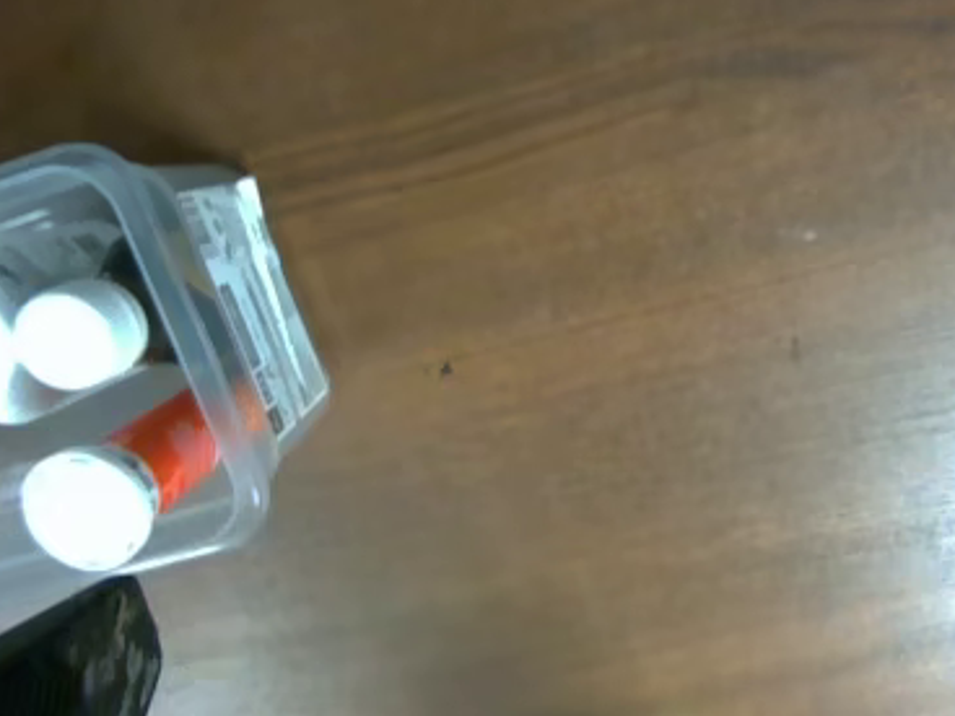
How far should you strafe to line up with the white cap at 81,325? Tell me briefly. Probably 13.5 centimetres to the left.
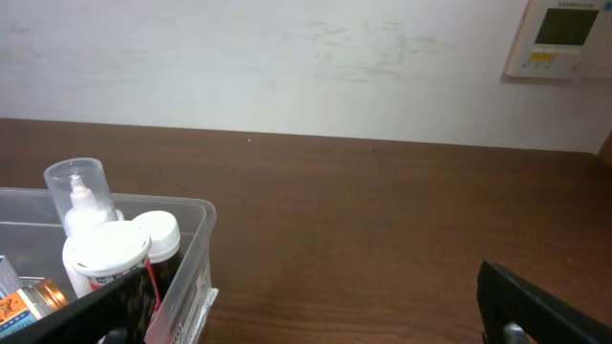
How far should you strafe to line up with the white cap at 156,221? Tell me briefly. Probably 9.5 centimetres to the left.
